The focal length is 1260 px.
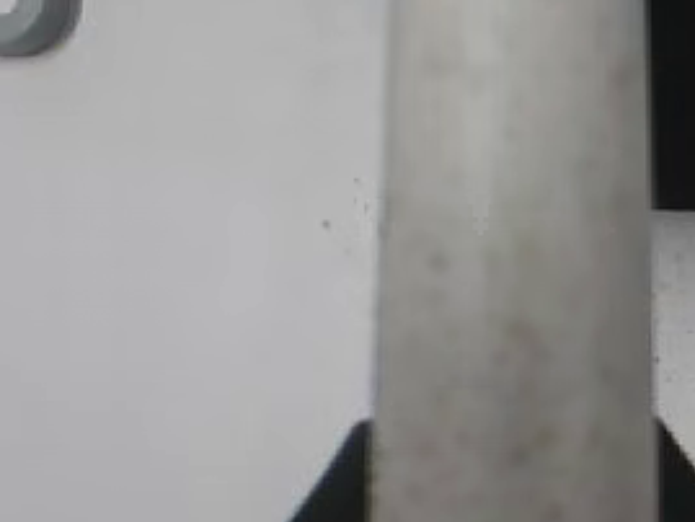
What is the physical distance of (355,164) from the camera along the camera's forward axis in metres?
0.29

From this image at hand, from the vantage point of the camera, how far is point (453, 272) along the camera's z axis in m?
0.08

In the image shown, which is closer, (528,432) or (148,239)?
(528,432)

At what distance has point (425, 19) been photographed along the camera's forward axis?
8.6 cm

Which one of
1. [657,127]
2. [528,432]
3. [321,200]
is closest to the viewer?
[528,432]

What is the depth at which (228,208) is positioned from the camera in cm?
30.4

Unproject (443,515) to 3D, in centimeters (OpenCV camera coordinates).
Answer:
(0.6, 1.7, 8.3)

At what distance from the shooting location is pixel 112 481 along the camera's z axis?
0.31 m

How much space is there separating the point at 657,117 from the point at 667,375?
5.7cm

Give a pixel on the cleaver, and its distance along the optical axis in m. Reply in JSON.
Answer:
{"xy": [518, 249], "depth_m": 0.082}

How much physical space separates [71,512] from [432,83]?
24.8 cm

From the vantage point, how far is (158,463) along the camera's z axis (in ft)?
1.00

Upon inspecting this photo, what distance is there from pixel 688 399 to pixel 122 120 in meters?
0.15

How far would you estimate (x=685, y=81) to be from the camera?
270 mm

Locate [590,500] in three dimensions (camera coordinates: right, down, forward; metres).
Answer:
(0.016, 0.016, 0.082)

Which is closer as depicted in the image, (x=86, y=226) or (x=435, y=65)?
(x=435, y=65)

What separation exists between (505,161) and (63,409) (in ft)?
0.81

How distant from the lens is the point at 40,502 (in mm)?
315
